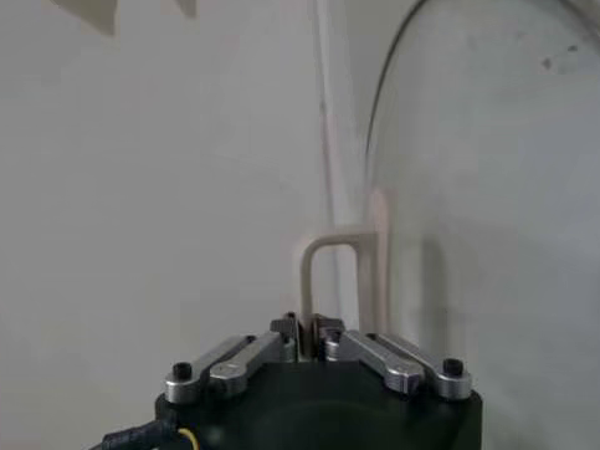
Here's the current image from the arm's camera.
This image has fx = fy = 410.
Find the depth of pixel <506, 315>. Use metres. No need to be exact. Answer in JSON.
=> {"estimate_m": 0.15}
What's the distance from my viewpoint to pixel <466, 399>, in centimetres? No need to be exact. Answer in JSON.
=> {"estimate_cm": 15}
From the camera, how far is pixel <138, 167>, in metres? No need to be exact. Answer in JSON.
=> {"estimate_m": 0.56}
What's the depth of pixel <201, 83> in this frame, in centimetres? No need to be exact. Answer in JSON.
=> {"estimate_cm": 55}
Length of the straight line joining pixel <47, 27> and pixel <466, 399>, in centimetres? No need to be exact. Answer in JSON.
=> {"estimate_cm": 63}
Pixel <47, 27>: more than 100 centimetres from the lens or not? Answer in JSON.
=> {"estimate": false}
